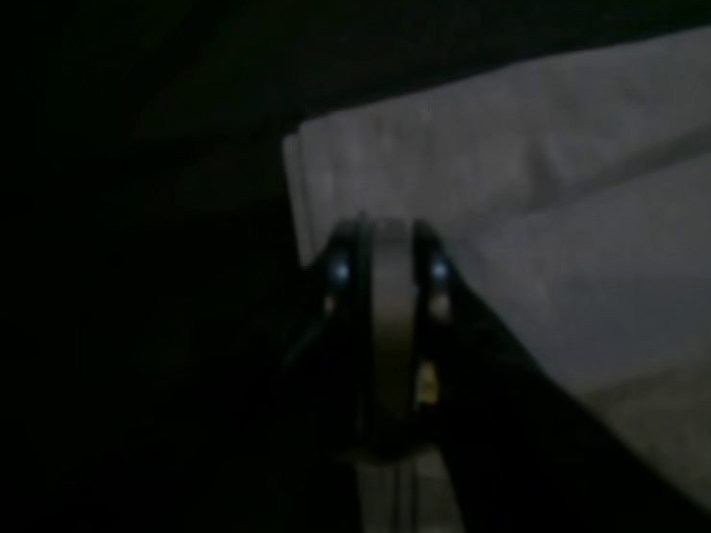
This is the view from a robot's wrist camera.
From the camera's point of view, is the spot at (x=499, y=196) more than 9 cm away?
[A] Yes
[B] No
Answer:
A
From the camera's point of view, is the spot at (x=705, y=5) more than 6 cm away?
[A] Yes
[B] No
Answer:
A
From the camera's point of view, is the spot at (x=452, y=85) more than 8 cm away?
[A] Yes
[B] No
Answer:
A
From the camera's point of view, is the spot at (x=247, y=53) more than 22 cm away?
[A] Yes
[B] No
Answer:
B
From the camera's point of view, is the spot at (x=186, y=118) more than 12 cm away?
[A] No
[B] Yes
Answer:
B
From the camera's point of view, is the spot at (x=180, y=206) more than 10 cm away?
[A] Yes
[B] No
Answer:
A
